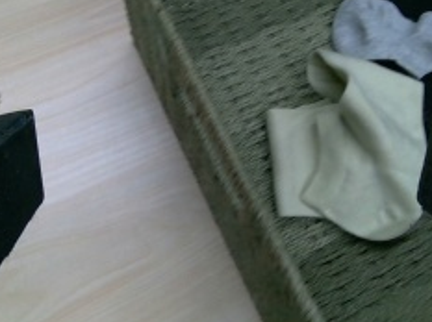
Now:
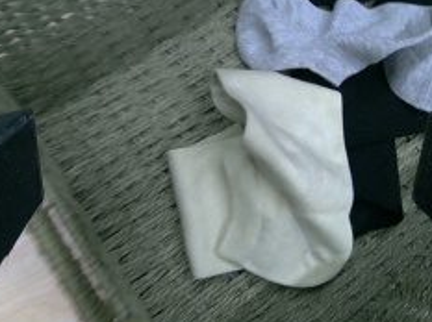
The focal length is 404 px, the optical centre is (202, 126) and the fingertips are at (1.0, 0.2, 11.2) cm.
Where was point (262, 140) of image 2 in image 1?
[361, 102]
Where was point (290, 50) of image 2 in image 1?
[380, 44]
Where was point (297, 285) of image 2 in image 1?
[369, 238]
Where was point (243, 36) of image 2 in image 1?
[339, 30]
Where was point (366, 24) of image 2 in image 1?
out of view
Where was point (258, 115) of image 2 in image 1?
[357, 84]
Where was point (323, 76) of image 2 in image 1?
[407, 69]
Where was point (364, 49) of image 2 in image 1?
out of view
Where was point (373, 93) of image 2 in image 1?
out of view
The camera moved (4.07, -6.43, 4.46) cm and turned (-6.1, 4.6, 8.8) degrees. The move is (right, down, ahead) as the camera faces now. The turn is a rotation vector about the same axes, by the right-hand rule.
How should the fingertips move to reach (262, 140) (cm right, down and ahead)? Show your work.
Match in image 1: (361, 102)
Lens distortion: small
Corrected for the turn = (361, 102) rotated by (6.1, -4.6, -8.8) degrees = (318, 38)
Parallax in y = 38 - 140 = -102 px
Pixels from centre = 38 - 126 = -88 px
Depth = (focal length * move down - pixels from centre * move ahead) / parallax = (404 * (-6.43) - (-88) * 4.46) / (-102) = (-2597.72 - (-392.48)) / (-102) = -2205.24 / (-102) = 21.6 cm
Right of the camera = (x - centre x) * depth / focal length = (262 - 202) * 21.6 / 404 = 3.2 cm
Down from the camera = (y - centre y) * depth / focal length = (140 - 126) * 21.6 / 404 = 0.7 cm
From the fingertips = (right, down, depth) - fingertips = (3.2, 0.7, 21.6) - (1.0, 0.2, 11.2) = (2.2, 0.5, 10.4) cm
Is that point where the fingertips would close? no
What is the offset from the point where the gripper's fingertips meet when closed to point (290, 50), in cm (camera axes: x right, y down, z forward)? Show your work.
Match in image 1: (380, 44)
Lens distortion: small
Corrected for the turn = (380, 44) rotated by (6.1, -4.6, -8.8) degrees = (330, -23)
Parallax in y = -23 - 50 = -73 px
Pixels from centre = -23 - 126 = -149 px
Depth = (focal length * move down - pixels from centre * move ahead) / parallax = (404 * (-6.43) - (-149) * 4.46) / (-73) = (-2597.72 - (-664.54)) / (-73) = -1933.18 / (-73) = 26.5 cm
Right of the camera = (x - centre x) * depth / focal length = (290 - 202) * 26.5 / 404 = 5.8 cm
Down from the camera = (y - centre y) * depth / focal length = (50 - 126) * 26.5 / 404 = -5.0 cm
From the fingertips = (right, down, depth) - fingertips = (5.8, -5.0, 26.5) - (1.0, 0.2, 11.2) = (4.8, -5.2, 15.3) cm
Is that point where the fingertips would close? no
